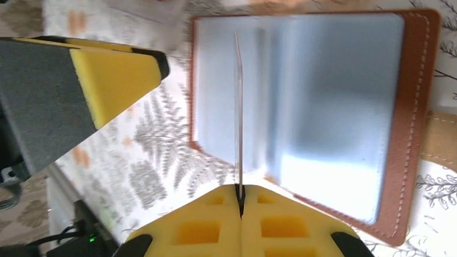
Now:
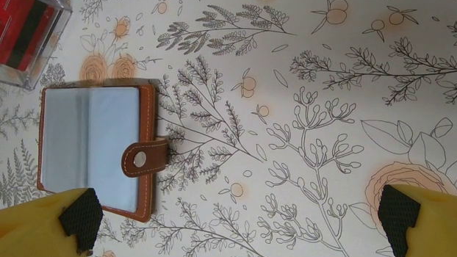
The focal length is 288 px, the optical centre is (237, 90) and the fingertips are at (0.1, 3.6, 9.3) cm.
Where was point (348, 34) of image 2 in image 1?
out of view
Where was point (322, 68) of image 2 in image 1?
out of view
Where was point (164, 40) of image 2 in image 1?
out of view
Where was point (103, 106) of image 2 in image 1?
[313, 46]
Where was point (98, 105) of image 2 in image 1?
[302, 43]
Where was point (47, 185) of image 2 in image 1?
[207, 147]
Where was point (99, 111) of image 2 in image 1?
[305, 53]
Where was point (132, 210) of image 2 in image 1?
[369, 220]
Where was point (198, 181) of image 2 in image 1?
out of view
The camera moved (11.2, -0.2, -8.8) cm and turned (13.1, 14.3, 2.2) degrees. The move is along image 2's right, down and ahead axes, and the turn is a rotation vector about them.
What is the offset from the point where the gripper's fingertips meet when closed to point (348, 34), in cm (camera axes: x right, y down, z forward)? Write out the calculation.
Same point in image 1: out of view, so can't triangulate
Estimated depth ≈ 15.9 cm
Right of the camera = (x - centre x) * depth / focal length = (348 - 237) * 15.9 / 288 = 6.1 cm
Down from the camera = (y - centre y) * depth / focal length = (34 - 90) * 15.9 / 288 = -3.1 cm
Offset = (right, down, depth) - fingertips = (6.1, -3.1, 15.9) - (0.1, 3.6, 9.3) = (6.0, -6.7, 6.6) cm
Is that point where the fingertips would close? no
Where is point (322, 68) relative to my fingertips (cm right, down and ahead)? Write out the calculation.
Same point in image 1: out of view, so can't triangulate
Estimated depth ≈ 16.5 cm
Right of the camera = (x - centre x) * depth / focal length = (322 - 237) * 16.5 / 288 = 4.9 cm
Down from the camera = (y - centre y) * depth / focal length = (68 - 90) * 16.5 / 288 = -1.3 cm
Offset = (right, down, depth) - fingertips = (4.9, -1.3, 16.5) - (0.1, 3.6, 9.3) = (4.8, -4.9, 7.2) cm
Is that point where the fingertips would close? no
